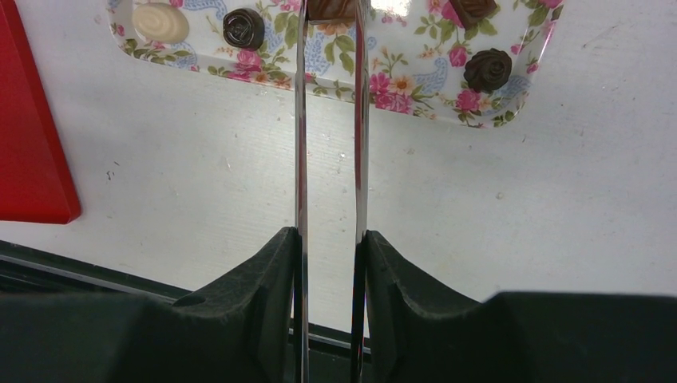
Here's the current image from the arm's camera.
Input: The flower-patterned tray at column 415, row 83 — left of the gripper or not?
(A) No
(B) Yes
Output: (A) No
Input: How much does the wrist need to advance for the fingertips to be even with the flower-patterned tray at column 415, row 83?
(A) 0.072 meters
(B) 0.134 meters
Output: (B) 0.134 meters
